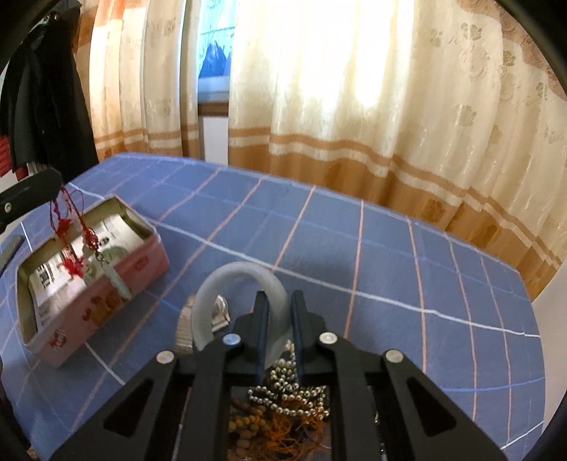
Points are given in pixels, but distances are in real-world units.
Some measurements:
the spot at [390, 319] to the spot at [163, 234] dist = 289 mm
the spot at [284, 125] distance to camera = 585 mm
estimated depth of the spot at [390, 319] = 194 mm
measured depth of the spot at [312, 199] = 344 mm
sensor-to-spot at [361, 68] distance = 451 mm
